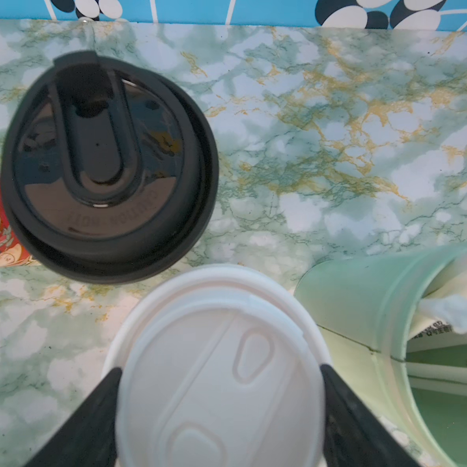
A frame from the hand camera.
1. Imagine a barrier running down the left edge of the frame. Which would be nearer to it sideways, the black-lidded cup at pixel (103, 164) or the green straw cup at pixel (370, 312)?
The black-lidded cup
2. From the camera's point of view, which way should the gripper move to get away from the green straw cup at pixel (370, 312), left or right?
Left
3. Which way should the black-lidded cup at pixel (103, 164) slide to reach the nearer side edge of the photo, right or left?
Left
